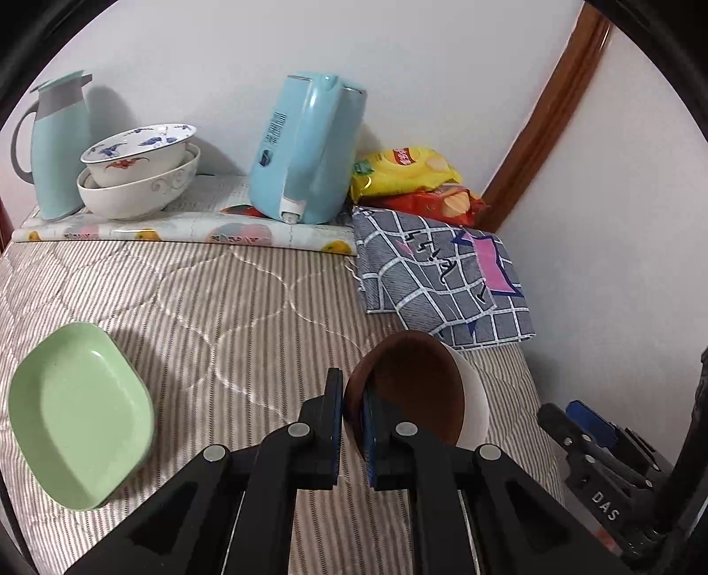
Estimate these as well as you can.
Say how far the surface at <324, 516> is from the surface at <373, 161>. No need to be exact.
Approx. 0.46m.
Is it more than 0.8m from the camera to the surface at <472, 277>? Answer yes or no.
No.
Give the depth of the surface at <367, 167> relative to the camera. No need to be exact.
Approx. 0.38m.
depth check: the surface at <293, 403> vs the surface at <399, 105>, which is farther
The surface at <399, 105>.
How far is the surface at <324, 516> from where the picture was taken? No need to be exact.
Approx. 0.17m.
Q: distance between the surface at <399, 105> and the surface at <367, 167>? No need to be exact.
Approx. 0.14m.
